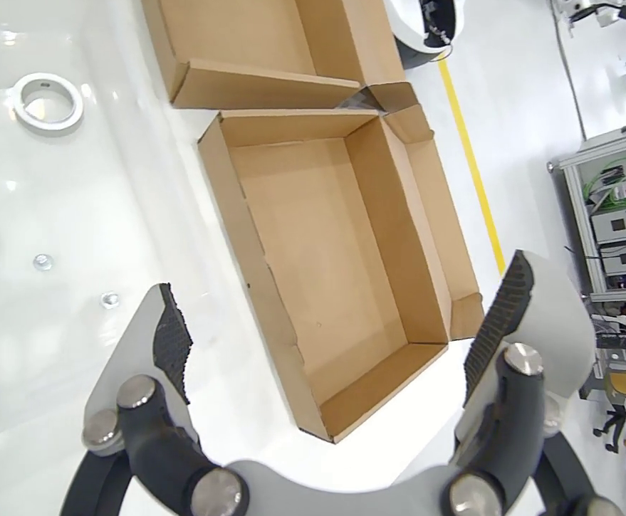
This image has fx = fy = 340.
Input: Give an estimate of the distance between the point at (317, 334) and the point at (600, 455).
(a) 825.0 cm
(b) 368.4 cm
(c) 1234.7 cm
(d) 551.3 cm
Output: b
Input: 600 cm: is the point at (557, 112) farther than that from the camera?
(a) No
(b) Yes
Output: a
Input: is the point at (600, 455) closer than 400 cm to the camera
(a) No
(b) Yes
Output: b
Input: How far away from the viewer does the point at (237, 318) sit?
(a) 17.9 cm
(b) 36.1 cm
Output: b
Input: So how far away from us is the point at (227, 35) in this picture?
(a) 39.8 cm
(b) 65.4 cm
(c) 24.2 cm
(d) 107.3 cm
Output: a
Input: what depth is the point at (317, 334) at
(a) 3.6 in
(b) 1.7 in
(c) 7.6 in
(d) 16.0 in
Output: d
